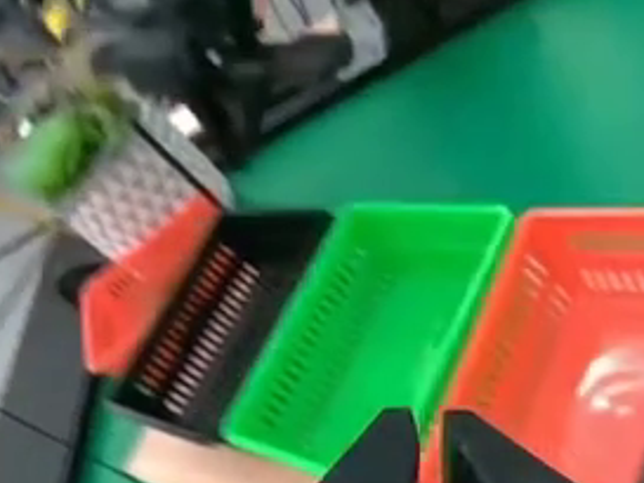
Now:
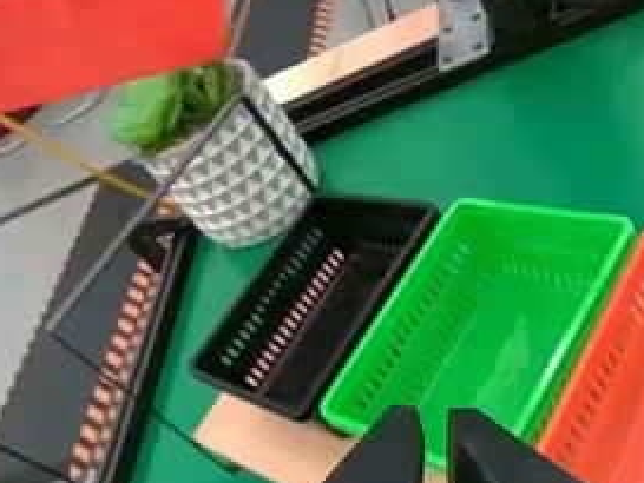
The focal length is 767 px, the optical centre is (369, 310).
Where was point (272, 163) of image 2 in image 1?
[181, 193]
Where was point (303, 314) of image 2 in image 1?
[223, 336]
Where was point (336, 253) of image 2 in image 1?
[249, 269]
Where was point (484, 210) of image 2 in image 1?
[373, 213]
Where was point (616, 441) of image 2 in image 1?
[517, 432]
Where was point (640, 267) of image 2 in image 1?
[521, 253]
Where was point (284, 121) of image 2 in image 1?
[190, 150]
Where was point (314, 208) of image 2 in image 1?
[220, 228]
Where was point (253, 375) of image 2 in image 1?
[177, 404]
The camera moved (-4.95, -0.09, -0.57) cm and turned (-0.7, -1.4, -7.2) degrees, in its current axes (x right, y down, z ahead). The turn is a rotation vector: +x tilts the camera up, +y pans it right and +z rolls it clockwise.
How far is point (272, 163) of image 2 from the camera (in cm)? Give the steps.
In image 1: (181, 193)
Lens distortion: small
Corrected for the turn = (181, 193) rotated by (0.7, 1.4, 7.2) degrees = (217, 163)
Parallax in x = 217 - 272 = -55 px
Pixels from centre = 217 - 369 = -152 px
Depth = (focal length * move right - pixels from centre * move ahead) / parallax = (767 * (-4.95) - (-152) * (-0.57)) / (-55) = (-3796.65 - 86.64) / (-55) = -3883.29 / (-55) = 70.6 cm
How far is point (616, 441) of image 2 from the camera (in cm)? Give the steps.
In image 1: (517, 432)
Lens distortion: small
Corrected for the turn = (517, 432) rotated by (0.7, 1.4, 7.2) degrees = (520, 442)
Parallax in x = 520 - 616 = -96 px
Pixels from centre = 520 - 369 = 151 px
Depth = (focal length * move right - pixels from centre * move ahead) / parallax = (767 * (-4.95) - 151 * (-0.57)) / (-96) = (-3796.65 - (-86.07)) / (-96) = -3710.58 / (-96) = 38.7 cm
